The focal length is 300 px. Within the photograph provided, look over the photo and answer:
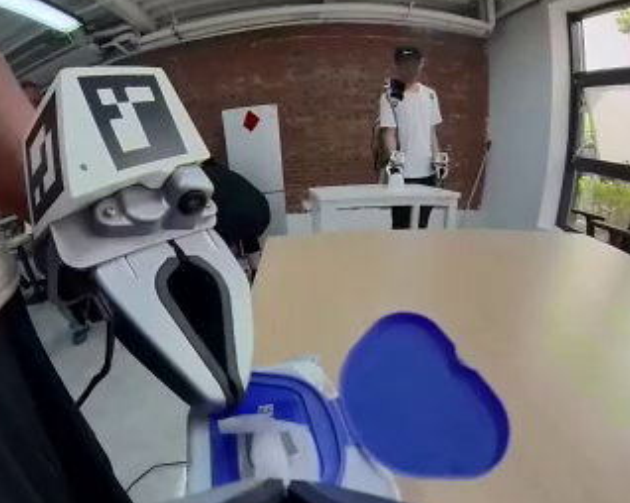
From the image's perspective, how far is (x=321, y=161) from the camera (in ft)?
12.292

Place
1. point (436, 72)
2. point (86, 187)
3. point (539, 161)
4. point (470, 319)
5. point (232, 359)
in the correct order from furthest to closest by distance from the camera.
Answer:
point (436, 72) > point (539, 161) > point (470, 319) > point (232, 359) > point (86, 187)

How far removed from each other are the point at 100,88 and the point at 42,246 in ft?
0.294

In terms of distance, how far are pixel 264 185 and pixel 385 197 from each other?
1.722 m

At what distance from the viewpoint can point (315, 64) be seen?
3400 mm

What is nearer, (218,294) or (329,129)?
(218,294)

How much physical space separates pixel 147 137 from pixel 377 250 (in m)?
0.537

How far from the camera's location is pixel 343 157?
375.2 cm

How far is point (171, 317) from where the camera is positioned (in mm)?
147

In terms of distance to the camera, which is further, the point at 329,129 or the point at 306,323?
the point at 329,129

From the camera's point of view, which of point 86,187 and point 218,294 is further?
point 218,294

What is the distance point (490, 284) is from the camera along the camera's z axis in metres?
0.458

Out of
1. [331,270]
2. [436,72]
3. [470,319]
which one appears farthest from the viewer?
[436,72]

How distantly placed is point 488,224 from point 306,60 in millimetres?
3005

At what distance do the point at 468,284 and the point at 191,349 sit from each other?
0.444 metres

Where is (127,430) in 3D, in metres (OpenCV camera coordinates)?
(-0.887, 0.804, 1.065)

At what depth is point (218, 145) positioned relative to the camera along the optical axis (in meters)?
3.588

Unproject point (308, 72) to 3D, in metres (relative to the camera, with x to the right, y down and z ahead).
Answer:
(-0.049, -2.095, 3.421)

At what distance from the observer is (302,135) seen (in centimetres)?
364.0

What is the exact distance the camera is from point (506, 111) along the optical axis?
3.334 meters

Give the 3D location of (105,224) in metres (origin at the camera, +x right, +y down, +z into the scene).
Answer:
(-0.105, -0.019, 0.135)

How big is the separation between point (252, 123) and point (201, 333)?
3.116 m

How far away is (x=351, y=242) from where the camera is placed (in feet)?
2.295
